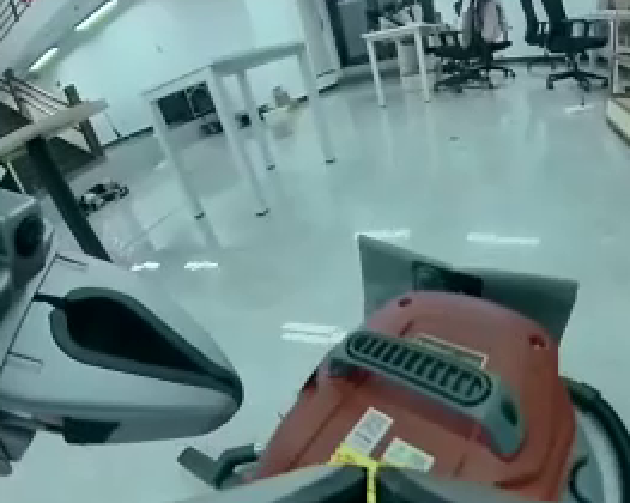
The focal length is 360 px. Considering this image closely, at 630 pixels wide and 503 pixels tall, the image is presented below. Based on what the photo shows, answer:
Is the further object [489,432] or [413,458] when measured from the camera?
[413,458]

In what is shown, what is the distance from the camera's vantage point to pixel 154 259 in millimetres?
1803

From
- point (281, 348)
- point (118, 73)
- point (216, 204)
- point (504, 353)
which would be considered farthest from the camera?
point (118, 73)

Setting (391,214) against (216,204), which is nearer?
(391,214)

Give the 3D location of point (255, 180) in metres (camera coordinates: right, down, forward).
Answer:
(-0.302, -0.355, 1.821)

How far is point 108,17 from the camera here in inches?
211.28

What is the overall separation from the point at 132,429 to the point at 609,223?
139.4 cm

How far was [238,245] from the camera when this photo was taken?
5.344 ft

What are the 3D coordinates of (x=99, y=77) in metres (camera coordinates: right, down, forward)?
(-4.037, -3.243, 6.115)

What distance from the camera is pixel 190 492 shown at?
65.7 centimetres

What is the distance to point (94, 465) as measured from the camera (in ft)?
2.556

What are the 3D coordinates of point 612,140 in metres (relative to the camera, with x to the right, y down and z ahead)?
(1.630, -0.675, 1.596)

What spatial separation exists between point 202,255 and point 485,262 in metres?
1.217

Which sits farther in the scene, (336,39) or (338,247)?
(336,39)

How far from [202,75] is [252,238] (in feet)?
2.479

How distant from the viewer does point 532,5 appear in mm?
3986

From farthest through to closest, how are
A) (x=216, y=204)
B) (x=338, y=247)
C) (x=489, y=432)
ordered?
(x=216, y=204) > (x=338, y=247) > (x=489, y=432)

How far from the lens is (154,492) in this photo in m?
0.678

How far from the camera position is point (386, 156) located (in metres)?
2.133

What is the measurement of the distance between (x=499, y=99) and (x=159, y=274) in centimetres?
306.2

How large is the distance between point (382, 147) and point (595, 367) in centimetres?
197.1

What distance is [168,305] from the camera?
19.0cm

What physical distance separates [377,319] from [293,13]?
6.233 meters
